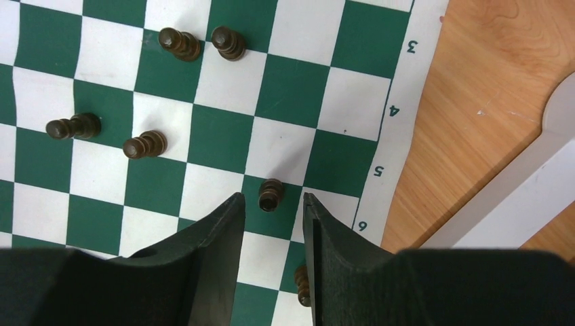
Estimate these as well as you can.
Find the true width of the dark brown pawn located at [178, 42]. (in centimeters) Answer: 1.3 cm
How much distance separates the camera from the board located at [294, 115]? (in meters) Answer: 0.173 m
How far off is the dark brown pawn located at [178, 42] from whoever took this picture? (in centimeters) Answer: 14.7 cm
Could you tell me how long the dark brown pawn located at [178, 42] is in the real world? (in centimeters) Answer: 2.4 cm
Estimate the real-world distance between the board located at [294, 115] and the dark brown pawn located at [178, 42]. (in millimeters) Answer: 73 mm
